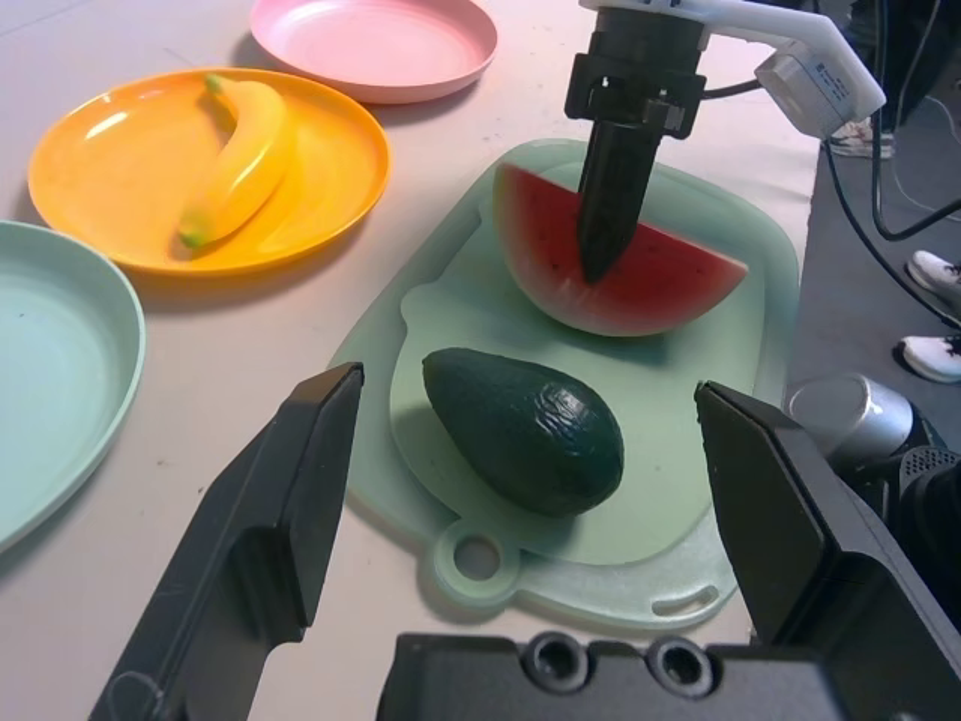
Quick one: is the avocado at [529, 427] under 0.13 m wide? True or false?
True.

